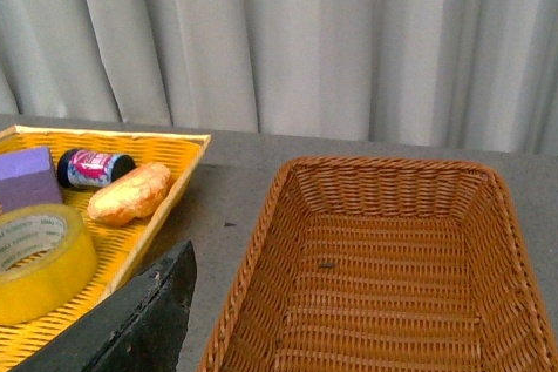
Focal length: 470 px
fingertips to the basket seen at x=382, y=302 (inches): 13.5
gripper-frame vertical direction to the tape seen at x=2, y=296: down
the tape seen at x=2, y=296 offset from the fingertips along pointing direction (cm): 19.9
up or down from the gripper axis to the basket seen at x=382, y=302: down
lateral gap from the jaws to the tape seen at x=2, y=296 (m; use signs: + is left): 0.296
